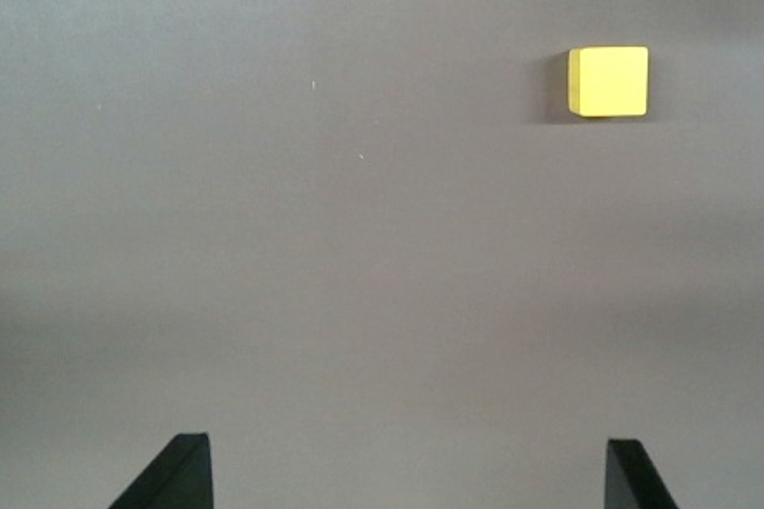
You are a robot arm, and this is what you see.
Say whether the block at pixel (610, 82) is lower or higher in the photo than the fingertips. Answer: higher
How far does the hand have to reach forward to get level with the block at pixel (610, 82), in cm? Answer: 33.9
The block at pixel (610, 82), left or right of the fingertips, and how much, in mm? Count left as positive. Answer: -124
